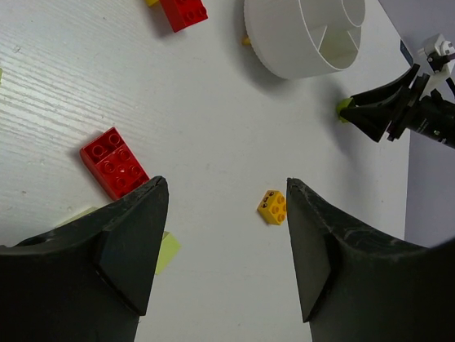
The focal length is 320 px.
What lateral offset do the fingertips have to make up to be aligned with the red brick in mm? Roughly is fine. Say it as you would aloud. left by ninety-four millimetres
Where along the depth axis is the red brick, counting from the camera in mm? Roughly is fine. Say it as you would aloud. two hundred fifty-seven millimetres
